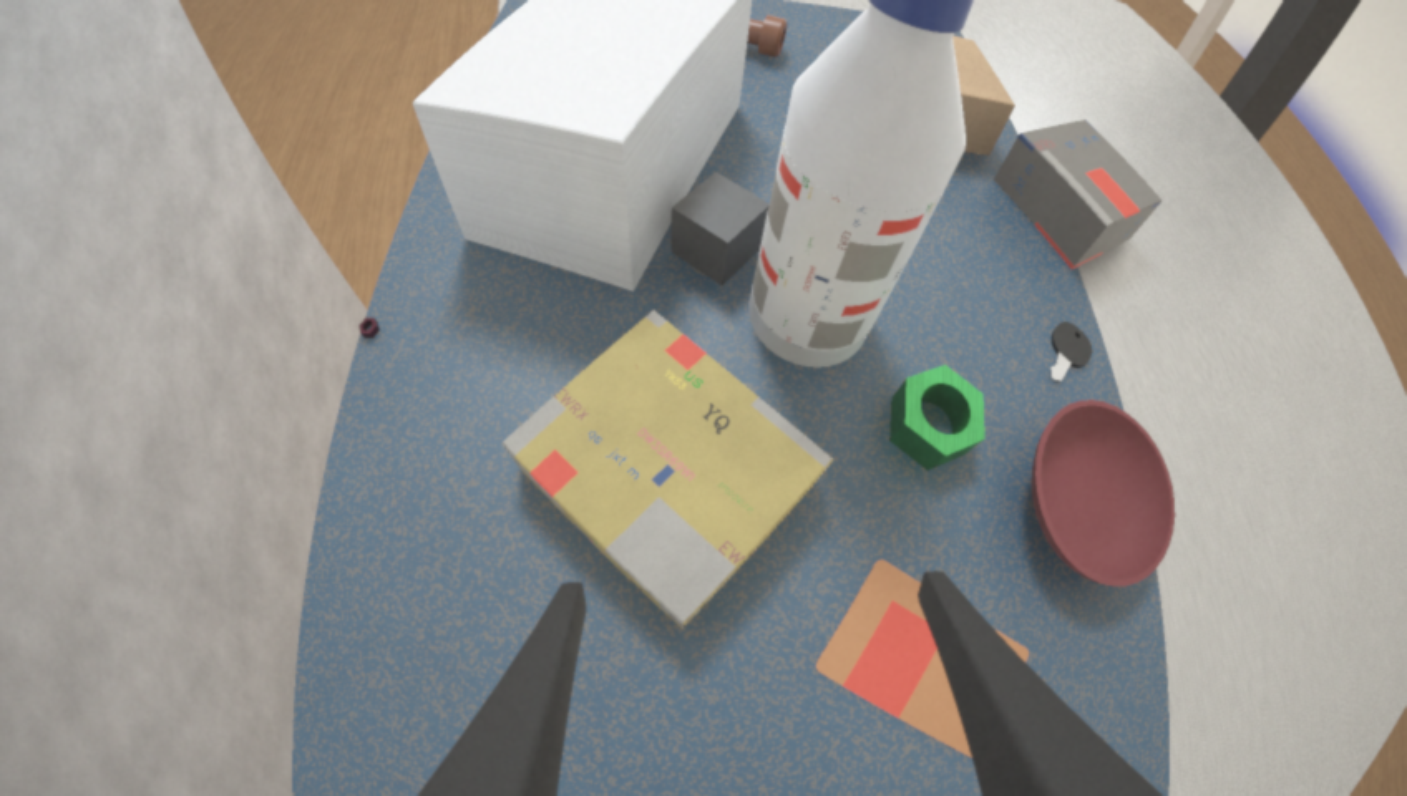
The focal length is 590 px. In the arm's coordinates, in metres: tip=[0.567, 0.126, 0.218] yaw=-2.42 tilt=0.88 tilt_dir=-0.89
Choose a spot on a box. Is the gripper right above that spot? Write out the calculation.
Box: pixel (667, 465)
Spot straight below the gripper: (711, 628)
Offset right in the image ≈ -0.016 m
Offset up in the image ≈ 0.058 m
Image right, in the arm's axes = (cos(yaw), sin(yaw)) = (cos(-2.42), sin(-2.42)) = (-0.751, -0.661)
Image up, in the arm's axes = (-sin(yaw), cos(yaw)) = (0.661, -0.751)
Move = offset right × image right + offset up × image up = -0.016 × (-0.751, -0.661) + 0.058 × (0.661, -0.751) = (0.050, -0.033) m
Target = tip + move = (0.567, 0.126) + (0.050, -0.033) = (0.617, 0.093) m
Length of the move = √(0.050² + (-0.033)²) = 0.060 m
Lined up (within 0.02 m)? 0.060 ≥ 0.02, so no
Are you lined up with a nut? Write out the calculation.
Nut: pixel (951, 402)
Spot straight below the gripper: (711, 628)
Offset right in the image ≈ 0.113 m
Offset up in the image ≈ 0.094 m
Image right, in the arm's axes = (cos(yaw), sin(yaw)) = (cos(-2.42), sin(-2.42)) = (-0.751, -0.661)
Image up, in the arm's axes = (-sin(yaw), cos(yaw)) = (0.661, -0.751)
Move = offset right × image right + offset up × image up = 0.113 × (-0.751, -0.661) + 0.094 × (0.661, -0.751) = (-0.023, -0.145) m
Target = tip + move = (0.567, 0.126) + (-0.023, -0.145) = (0.544, -0.019) m
Length of the move = √((-0.023)² + (-0.145)²) = 0.147 m
Lined up (within 0.02 m)? 0.147 ≥ 0.02, so no
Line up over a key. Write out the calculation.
Key: pixel (1069, 349)
Spot straight below the gripper: (711, 628)
Offset right in the image ≈ 0.202 m
Offset up in the image ≈ 0.130 m
Image right, in the arm's axes = (cos(yaw), sin(yaw)) = (cos(-2.42), sin(-2.42)) = (-0.751, -0.661)
Image up, in the arm's axes = (-sin(yaw), cos(yaw)) = (0.661, -0.751)
Move = offset right × image right + offset up × image up = 0.202 × (-0.751, -0.661) + 0.130 × (0.661, -0.751) = (-0.066, -0.231) m
Target = tip + move = (0.567, 0.126) + (-0.066, -0.231) = (0.501, -0.105) m
Length of the move = √((-0.066)² + (-0.231)²) = 0.240 m
Lined up before moving (within 0.02 m)? 0.240 ≥ 0.02, so no
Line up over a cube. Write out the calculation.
Cube: pixel (719, 228)
Spot straight below the gripper: (711, 628)
Offset right in the image ≈ 0.005 m
Offset up in the image ≈ 0.170 m
Image right, in the arm's axes = (cos(yaw), sin(yaw)) = (cos(-2.42), sin(-2.42)) = (-0.751, -0.661)
Image up, in the arm's axes = (-sin(yaw), cos(yaw)) = (0.661, -0.751)
Move = offset right × image right + offset up × image up = 0.005 × (-0.751, -0.661) + 0.170 × (0.661, -0.751) = (0.109, -0.131) m
Target = tip + move = (0.567, 0.126) + (0.109, -0.131) = (0.676, -0.005) m
Length of the move = √(0.109² + (-0.131)²) = 0.170 m
Lined up before moving (within 0.02 m)? 0.170 ≥ 0.02, so no
